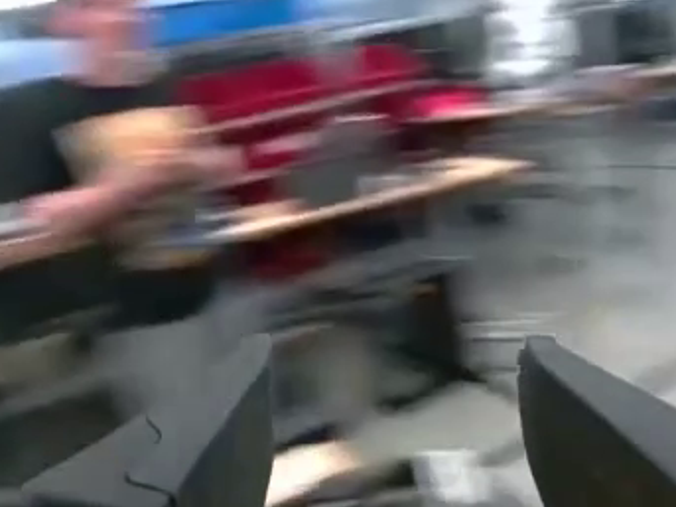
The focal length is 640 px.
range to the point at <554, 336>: 295 cm
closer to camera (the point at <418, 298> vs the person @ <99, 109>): the person @ <99, 109>
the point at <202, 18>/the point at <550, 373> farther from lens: the point at <202, 18>
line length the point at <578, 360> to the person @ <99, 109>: 142 cm
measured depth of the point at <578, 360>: 10 cm
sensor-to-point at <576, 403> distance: 8 cm
